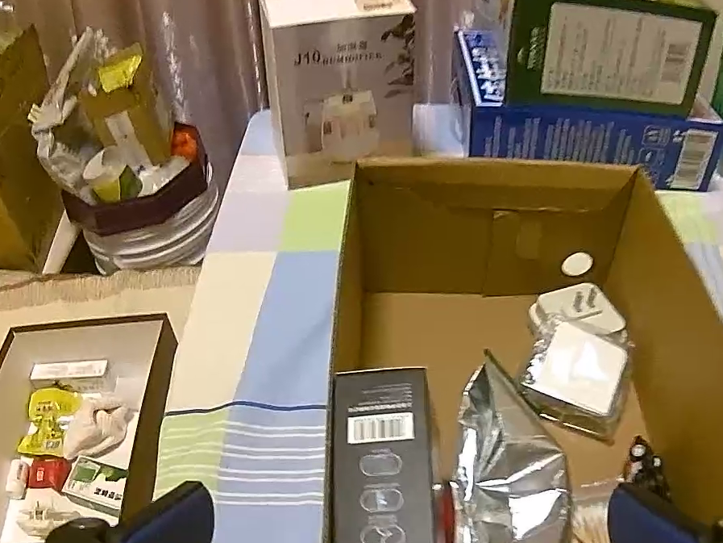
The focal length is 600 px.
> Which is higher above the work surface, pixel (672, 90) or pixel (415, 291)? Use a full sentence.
The one that's higher is pixel (672, 90).
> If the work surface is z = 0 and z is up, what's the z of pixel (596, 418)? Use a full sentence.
Measured up from the work surface, pixel (596, 418) is at 20 mm.
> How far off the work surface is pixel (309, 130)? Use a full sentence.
Measured up from the work surface, pixel (309, 130) is at 67 mm.
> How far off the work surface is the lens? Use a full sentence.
The camera is 344 mm above the work surface.
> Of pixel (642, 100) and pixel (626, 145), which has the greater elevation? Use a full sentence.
The one that's higher is pixel (642, 100).
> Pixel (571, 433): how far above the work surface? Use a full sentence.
Relative to the work surface, the height of pixel (571, 433) is 0 mm.
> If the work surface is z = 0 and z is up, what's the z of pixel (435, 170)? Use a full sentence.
Measured up from the work surface, pixel (435, 170) is at 118 mm.
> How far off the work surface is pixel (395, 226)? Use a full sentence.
Pixel (395, 226) is 69 mm above the work surface.
